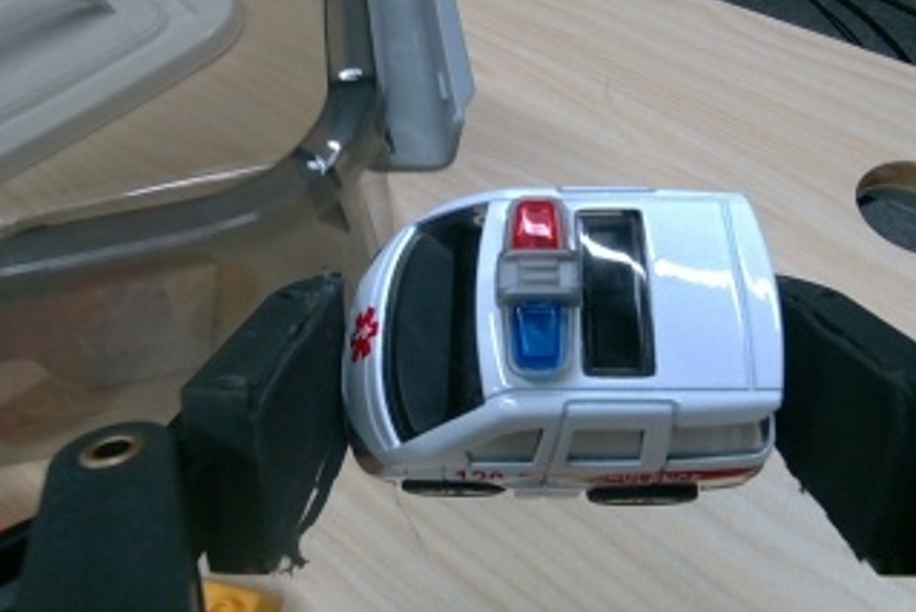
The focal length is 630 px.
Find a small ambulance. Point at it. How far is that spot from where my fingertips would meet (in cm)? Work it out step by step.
Where the fingertips would meet: at (542, 309), depth: about 11.2 cm
Small ambulance: at (561, 346), depth: about 7.4 cm
Forward = object depth - fingertip depth = 7.4 - 11.2 = -3.8 cm
Right of the fingertips: about -0.1 cm
Down from the fingertips: about 0.2 cm
Distance = sqrt(forward^2 + right^2 + down^2) = sqrt((-3.8)^2 + (-0.1)^2 + 0.2^2) = 3.8 cm
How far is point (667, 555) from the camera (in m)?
0.196
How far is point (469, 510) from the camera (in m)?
0.208
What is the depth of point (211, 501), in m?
0.065
